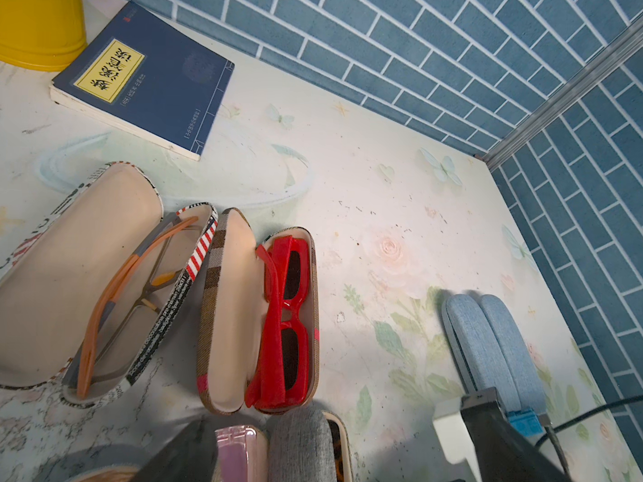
### how much further is the spot at pixel column 521, row 100 than the spot at pixel column 18, row 32 from the cam
Give it in mm. Just the number.
385

### how much further is the spot at pixel column 404, row 201 than the spot at pixel column 237, row 236 from the cam
Give it in mm. Just the number.
228

### Camera distance of the spot at pixel column 541, row 393? Give it in mm. Just the number.
374

### Report the depth value at the spot at pixel column 92, row 40. Give it in mm. Just the number.
341

### Depth of the spot at pixel column 483, row 346 from the viewer? Give it in mm. Just the number.
368

### What distance is there between the spot at pixel column 521, row 100 and the spot at pixel column 404, row 201? Give it in mm. Just the number.
434

